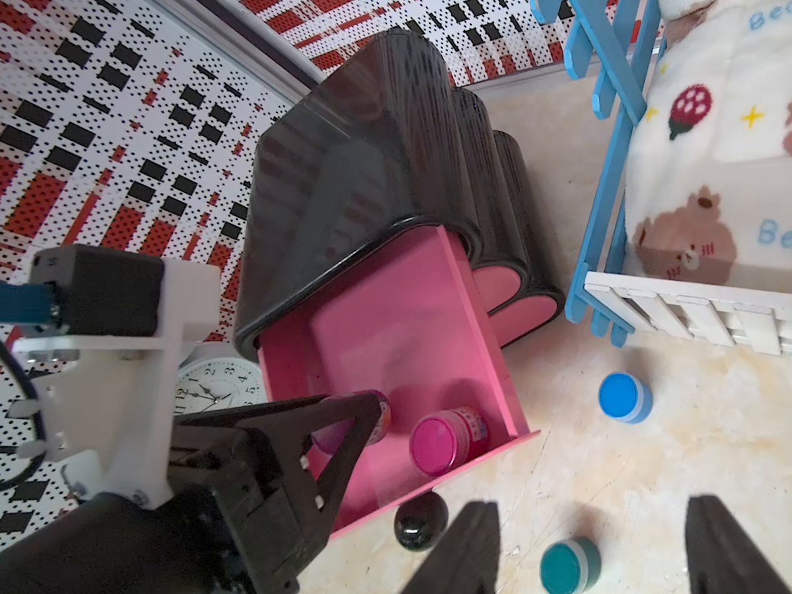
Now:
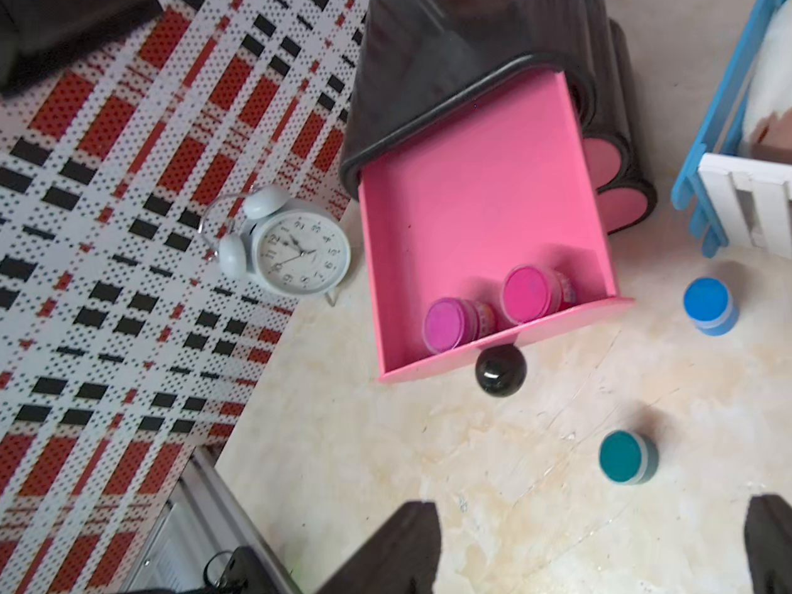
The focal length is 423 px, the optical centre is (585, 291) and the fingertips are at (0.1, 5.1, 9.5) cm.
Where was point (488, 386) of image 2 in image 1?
[409, 543]
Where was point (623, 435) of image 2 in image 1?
[560, 548]
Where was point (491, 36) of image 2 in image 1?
[376, 195]
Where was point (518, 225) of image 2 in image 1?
[422, 372]
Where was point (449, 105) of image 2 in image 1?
[338, 268]
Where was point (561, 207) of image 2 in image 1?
[459, 351]
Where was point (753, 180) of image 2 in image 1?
[631, 294]
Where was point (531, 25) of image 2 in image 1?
[411, 189]
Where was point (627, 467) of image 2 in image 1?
[568, 580]
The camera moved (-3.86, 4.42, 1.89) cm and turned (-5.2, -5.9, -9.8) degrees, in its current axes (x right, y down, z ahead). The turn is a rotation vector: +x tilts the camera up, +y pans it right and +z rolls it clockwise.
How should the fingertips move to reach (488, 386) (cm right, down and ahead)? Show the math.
Match in image 1: (409, 543)
Lens distortion: small, but non-square pixels can throw off triangulation
Depth by eye ≈ 24.9 cm
Right of the camera ≈ -5.7 cm
Down from the camera ≈ 5.3 cm
From the fingertips = (right, down, depth) - fingertips = (-5.7, 5.3, 24.9) - (0.1, 5.1, 9.5) = (-5.8, 0.2, 15.4) cm
Would closing now pinch that exact spot? no
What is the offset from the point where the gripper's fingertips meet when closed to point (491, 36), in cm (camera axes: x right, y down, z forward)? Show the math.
Match in image 1: (376, 195)
Lens distortion: small, but non-square pixels can throw off triangulation
Depth by eye ≈ 25.6 cm
Right of the camera ≈ -5.7 cm
Down from the camera ≈ -14.4 cm
From the fingertips = (right, down, depth) - fingertips = (-5.7, -14.4, 25.6) - (0.1, 5.1, 9.5) = (-5.8, -19.5, 16.1) cm
Would closing now pinch that exact spot? no
